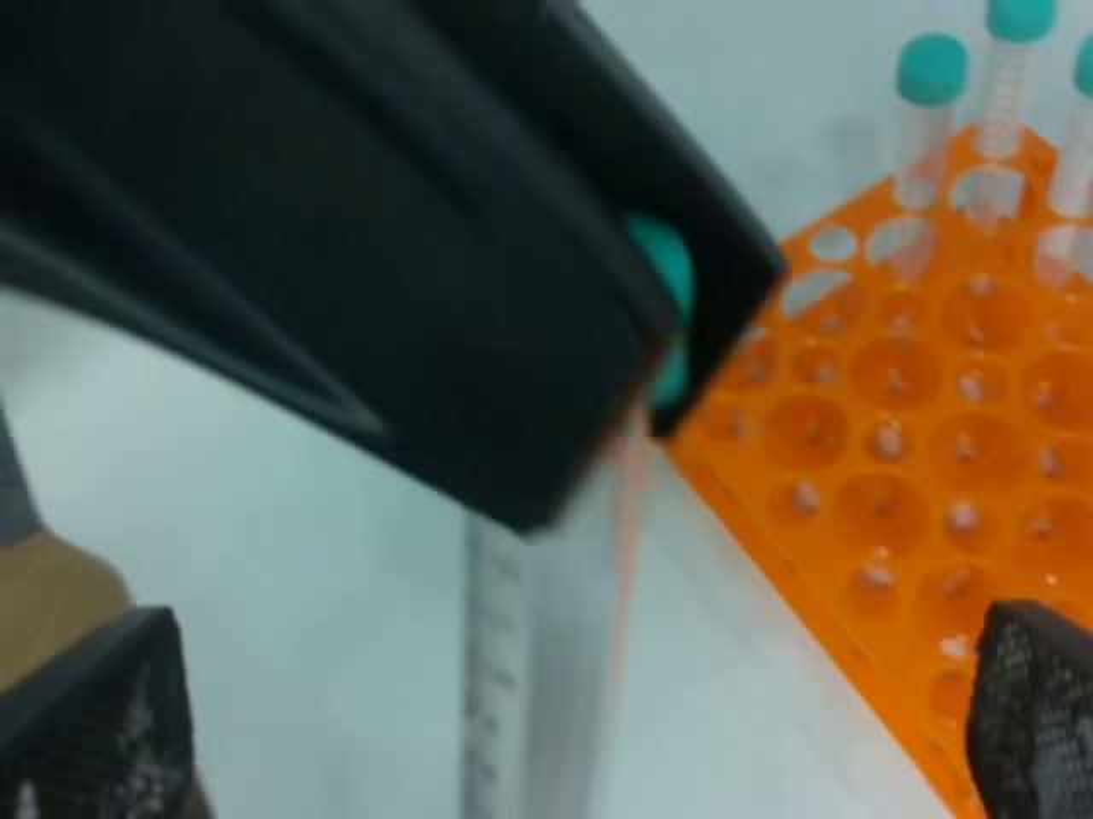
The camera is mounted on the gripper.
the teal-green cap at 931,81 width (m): 0.02
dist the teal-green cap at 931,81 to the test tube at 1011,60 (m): 0.04
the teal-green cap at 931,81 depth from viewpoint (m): 0.33
